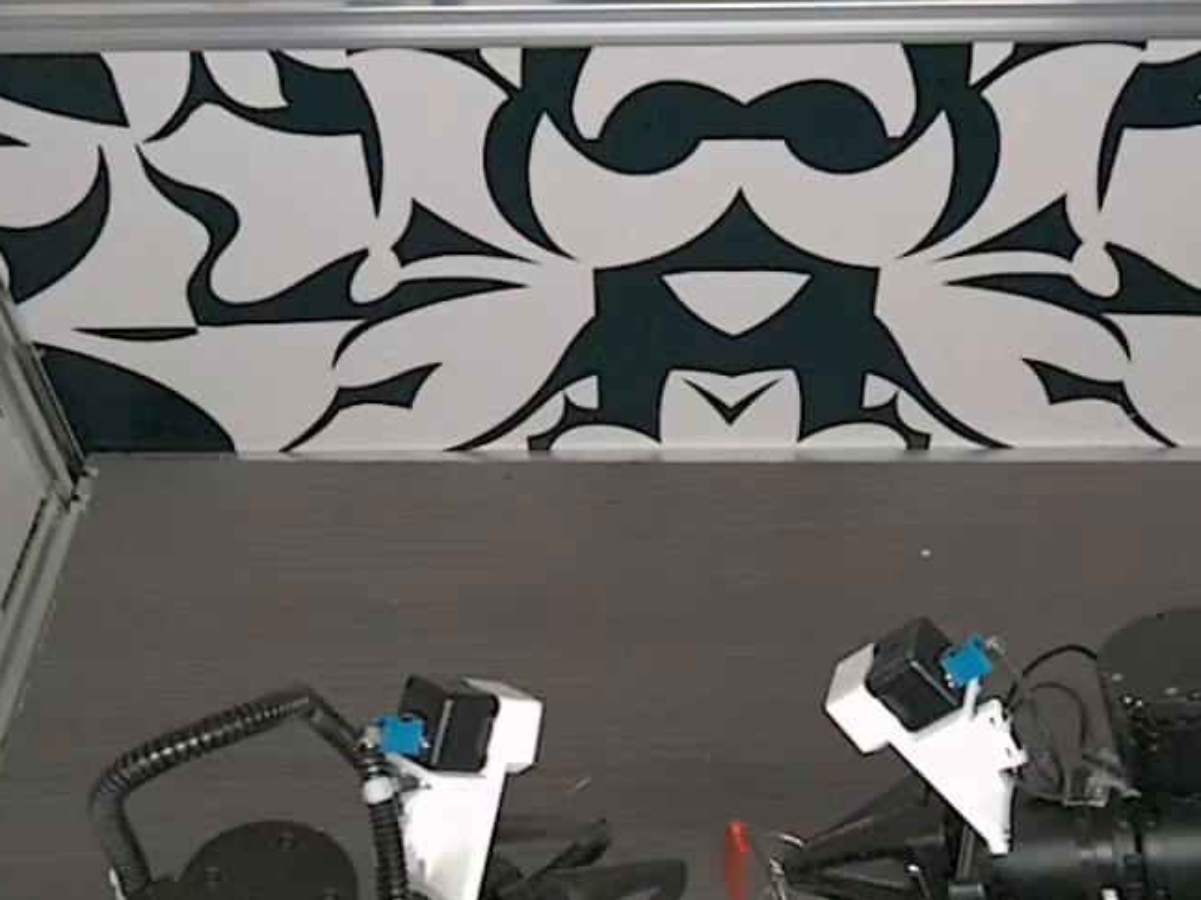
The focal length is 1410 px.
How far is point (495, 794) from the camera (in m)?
0.54
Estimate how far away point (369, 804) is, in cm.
50.7
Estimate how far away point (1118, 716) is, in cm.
51.1
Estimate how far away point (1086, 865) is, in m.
0.54
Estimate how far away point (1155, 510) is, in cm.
126.5
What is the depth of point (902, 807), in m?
0.59
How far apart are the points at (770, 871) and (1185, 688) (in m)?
0.21
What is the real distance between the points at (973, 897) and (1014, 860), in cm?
3.1
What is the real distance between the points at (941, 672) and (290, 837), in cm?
24.4
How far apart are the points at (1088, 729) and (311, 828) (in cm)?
29.5
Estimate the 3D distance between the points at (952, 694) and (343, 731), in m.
0.23
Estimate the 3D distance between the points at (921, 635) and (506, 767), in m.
0.17
